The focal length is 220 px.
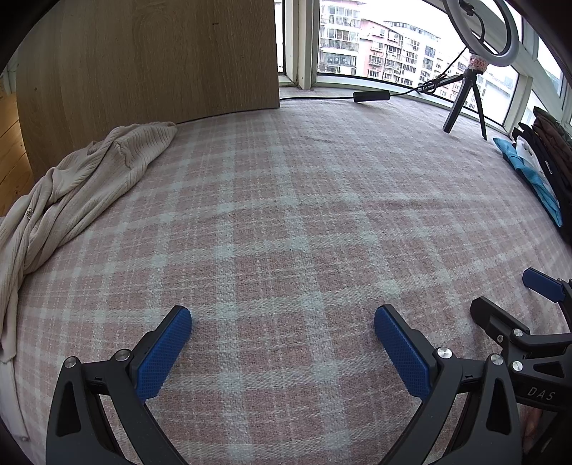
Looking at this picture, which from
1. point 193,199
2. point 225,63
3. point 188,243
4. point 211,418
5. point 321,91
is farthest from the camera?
point 321,91

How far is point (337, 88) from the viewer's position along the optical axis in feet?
1.226

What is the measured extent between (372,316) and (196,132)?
0.925 feet

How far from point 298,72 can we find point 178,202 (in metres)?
0.372

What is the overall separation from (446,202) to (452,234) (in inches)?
1.66

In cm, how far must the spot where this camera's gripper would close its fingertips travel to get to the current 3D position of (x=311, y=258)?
3.1

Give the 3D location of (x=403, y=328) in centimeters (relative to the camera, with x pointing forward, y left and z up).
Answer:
(7.9, -5.2, -3.8)

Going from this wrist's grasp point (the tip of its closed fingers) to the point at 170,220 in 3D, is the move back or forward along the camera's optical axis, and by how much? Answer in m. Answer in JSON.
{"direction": "forward", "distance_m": 0.026}

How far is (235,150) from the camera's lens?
212mm

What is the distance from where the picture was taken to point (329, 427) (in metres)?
0.077

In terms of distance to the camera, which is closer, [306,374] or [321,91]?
[306,374]

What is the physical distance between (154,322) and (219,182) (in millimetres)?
126

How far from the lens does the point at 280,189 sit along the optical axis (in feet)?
0.570

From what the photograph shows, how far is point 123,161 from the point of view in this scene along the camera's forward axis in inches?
7.41

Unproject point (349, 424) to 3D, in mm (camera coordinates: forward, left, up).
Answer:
(77, -33, -91)

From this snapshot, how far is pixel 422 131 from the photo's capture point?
0.887 ft

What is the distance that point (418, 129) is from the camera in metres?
0.272

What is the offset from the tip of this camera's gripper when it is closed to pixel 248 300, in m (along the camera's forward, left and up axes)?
(-0.011, 0.019, 0.002)

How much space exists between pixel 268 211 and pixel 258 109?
0.219m

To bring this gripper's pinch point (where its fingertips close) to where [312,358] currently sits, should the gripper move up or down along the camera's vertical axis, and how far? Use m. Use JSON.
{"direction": "down", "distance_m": 0.025}

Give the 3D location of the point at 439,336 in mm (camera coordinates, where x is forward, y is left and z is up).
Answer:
(99, -96, -58)

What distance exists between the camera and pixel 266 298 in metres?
0.120

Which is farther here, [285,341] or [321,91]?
[321,91]

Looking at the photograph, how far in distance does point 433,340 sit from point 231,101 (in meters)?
0.356

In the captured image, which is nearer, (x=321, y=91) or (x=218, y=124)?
(x=218, y=124)

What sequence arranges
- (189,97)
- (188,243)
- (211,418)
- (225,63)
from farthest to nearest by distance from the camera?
(189,97)
(225,63)
(188,243)
(211,418)

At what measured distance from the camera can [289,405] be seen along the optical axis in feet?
0.280
